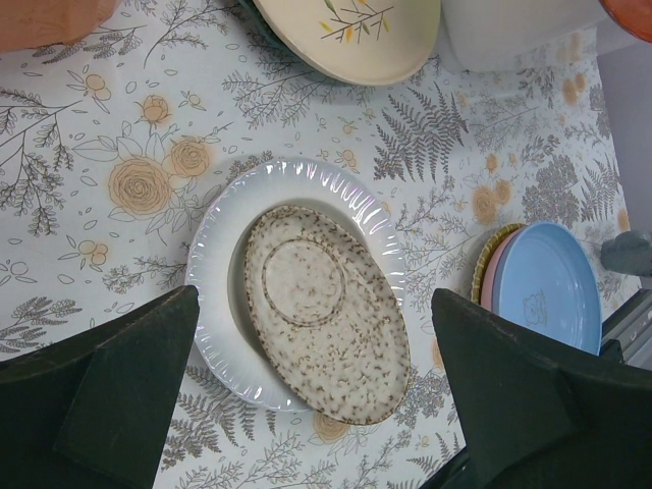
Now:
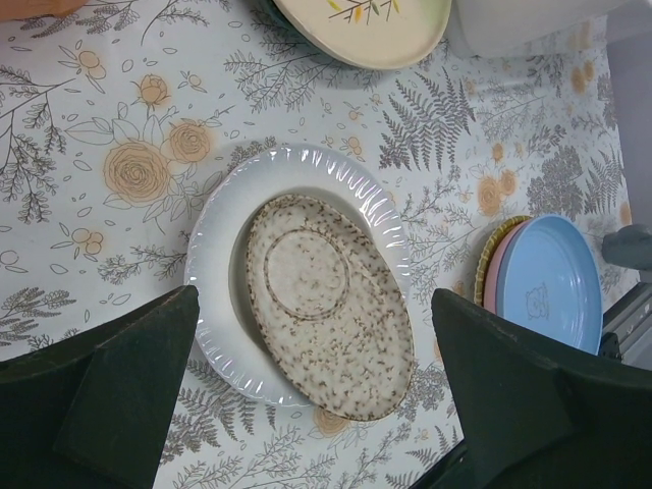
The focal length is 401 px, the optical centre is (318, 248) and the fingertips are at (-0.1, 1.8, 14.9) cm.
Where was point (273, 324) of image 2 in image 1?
[271, 331]
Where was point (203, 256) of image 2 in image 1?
[202, 265]
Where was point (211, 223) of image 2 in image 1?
[210, 234]
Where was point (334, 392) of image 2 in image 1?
[332, 397]
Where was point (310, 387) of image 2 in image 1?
[307, 392]
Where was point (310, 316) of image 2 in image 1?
[307, 322]
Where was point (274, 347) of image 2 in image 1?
[272, 353]
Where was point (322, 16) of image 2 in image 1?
[314, 37]
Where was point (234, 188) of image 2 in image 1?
[232, 201]
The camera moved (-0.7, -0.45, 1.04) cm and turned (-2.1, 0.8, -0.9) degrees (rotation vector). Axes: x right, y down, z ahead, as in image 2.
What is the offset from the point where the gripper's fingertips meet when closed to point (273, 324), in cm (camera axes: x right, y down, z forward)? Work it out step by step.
Match in image 1: (271, 331)
Lens distortion: small
Corrected for the turn = (271, 331) rotated by (2.1, -0.8, 0.9) degrees = (264, 315)
Shift in x = 264 - 273 = -9 px, too small to triangulate
Depth ≈ 27.1 cm
Right of the camera = (x - centre x) * depth / focal length = (273 - 318) * 27.1 / 401 = -3.0 cm
Down from the camera = (y - centre y) * depth / focal length = (324 - 248) * 27.1 / 401 = 5.1 cm
From the fingertips = (right, down, depth) - fingertips = (-3.0, 5.1, 27.1) - (-0.1, 1.8, 14.9) = (-2.9, 3.3, 12.2) cm
Between the fingers? no
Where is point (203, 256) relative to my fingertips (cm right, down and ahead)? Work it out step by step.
Match in image 1: (202, 265)
Lens distortion: small
Corrected for the turn = (202, 265) rotated by (2.1, -0.8, 0.9) degrees = (196, 248)
Shift in y = 248 - 256 = -8 px, too small to triangulate
Depth ≈ 24.1 cm
Right of the camera = (x - centre x) * depth / focal length = (203 - 318) * 24.1 / 401 = -6.9 cm
Down from the camera = (y - centre y) * depth / focal length = (256 - 248) * 24.1 / 401 = 0.5 cm
From the fingertips = (right, down, depth) - fingertips = (-6.9, 0.5, 24.1) - (-0.1, 1.8, 14.9) = (-6.8, -1.3, 9.2) cm
Between the fingers? no
